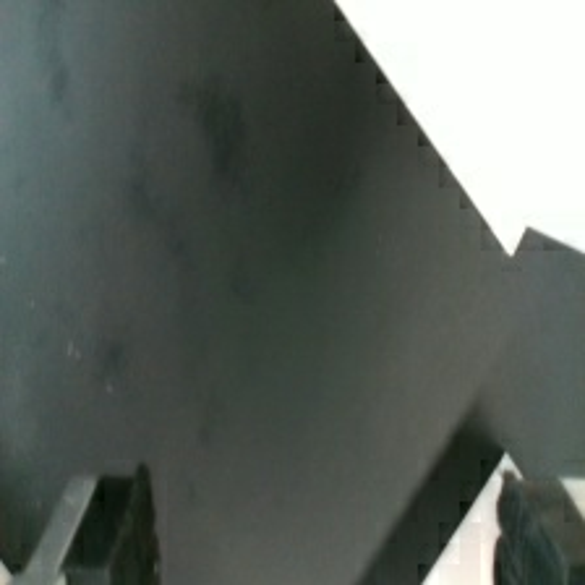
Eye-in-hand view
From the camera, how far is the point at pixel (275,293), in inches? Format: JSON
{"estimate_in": 5.8}

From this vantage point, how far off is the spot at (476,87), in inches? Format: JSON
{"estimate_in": 5.6}

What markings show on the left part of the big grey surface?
It has faint dark smudges and a few tiny pale specks.

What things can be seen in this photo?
A large dark grey surface, bright white areas at the right, and parts of what look like gripper fingers at the bottom corners.

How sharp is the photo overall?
Blurry and low resolution

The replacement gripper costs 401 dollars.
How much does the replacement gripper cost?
The replacement gripper costs 401 dollars.

